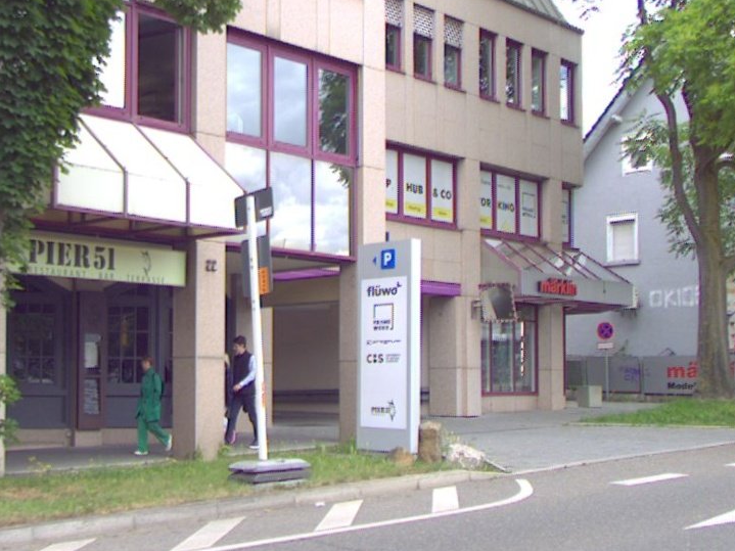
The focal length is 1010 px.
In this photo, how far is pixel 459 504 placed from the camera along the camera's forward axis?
988 centimetres

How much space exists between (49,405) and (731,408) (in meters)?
14.5

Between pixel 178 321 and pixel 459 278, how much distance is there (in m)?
11.5

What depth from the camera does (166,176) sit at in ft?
42.9

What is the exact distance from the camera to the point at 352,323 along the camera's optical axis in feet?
58.5

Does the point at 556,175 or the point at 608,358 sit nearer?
the point at 556,175

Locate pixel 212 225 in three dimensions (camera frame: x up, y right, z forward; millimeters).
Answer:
(701, -2241, 14550)

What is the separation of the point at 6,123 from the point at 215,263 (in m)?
5.80

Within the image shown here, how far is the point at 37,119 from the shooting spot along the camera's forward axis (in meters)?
9.60

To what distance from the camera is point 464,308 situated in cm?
2546

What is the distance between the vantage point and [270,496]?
31.3 feet

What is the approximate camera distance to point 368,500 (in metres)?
9.92

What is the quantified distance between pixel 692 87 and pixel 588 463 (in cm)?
1351

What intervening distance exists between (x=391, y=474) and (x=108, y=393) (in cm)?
798

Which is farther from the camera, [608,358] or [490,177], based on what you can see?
[608,358]

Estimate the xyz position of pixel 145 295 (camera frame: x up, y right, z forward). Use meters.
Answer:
(-0.34, -3.95, 17.78)

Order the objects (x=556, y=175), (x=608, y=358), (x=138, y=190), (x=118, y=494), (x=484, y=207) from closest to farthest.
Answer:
(x=118, y=494), (x=138, y=190), (x=484, y=207), (x=556, y=175), (x=608, y=358)

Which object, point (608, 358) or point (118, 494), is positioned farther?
point (608, 358)

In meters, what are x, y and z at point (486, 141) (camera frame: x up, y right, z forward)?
(3.14, 2.77, 26.31)

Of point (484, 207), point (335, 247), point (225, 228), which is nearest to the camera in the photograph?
point (225, 228)

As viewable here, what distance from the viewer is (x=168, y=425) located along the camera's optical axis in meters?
15.8

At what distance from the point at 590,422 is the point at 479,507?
12.9 metres

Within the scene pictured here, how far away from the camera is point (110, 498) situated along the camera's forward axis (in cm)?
860
